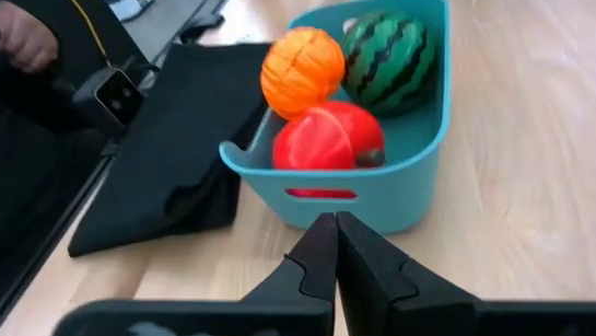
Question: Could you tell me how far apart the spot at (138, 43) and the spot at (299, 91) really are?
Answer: 318.0 cm

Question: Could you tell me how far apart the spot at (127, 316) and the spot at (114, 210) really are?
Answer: 21.2 cm

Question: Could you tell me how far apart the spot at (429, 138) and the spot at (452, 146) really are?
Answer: 1.4 cm

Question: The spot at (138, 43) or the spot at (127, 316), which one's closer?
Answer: the spot at (127, 316)

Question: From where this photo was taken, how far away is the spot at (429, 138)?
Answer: 21.6 cm

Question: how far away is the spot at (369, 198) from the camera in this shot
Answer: 15.2 cm

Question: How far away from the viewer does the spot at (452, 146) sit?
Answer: 20.9 cm

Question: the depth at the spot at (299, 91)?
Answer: 19.6 cm

